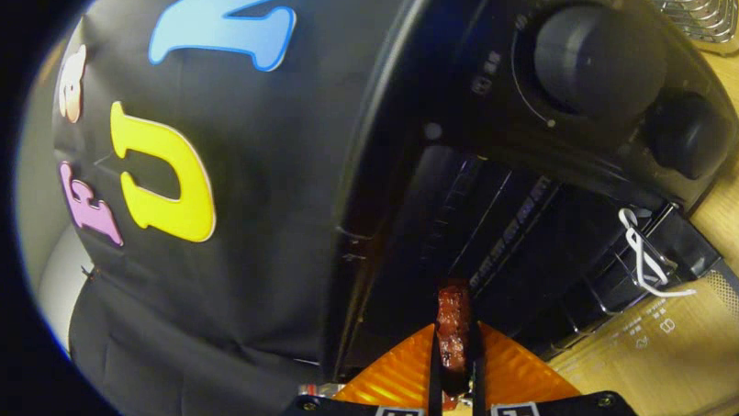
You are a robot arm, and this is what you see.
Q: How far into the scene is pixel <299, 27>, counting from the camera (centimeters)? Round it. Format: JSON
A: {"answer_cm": 33}
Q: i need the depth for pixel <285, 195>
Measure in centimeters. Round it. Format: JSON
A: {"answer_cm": 48}
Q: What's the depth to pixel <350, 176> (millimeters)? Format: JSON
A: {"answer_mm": 78}
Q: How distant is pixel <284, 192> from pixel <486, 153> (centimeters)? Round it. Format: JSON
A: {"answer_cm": 45}
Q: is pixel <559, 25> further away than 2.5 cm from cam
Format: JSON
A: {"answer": true}
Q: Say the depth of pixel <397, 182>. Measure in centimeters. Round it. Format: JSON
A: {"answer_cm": 8}
